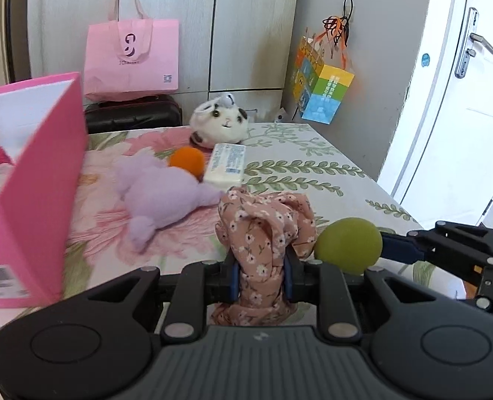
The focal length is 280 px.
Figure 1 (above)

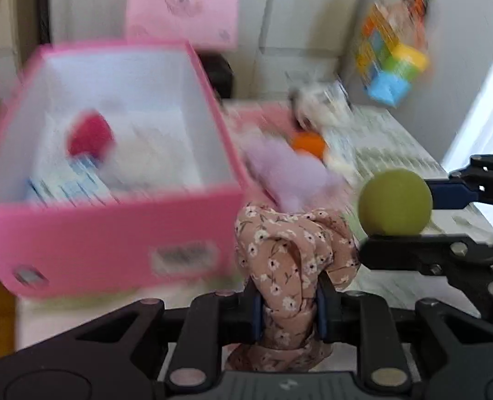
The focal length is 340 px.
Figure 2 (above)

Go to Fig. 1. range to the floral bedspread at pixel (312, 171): 367 mm
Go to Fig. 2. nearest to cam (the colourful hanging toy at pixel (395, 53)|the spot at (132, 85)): the spot at (132, 85)
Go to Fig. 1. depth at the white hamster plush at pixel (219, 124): 339 mm
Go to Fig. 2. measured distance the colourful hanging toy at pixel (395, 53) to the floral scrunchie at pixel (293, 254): 861 mm
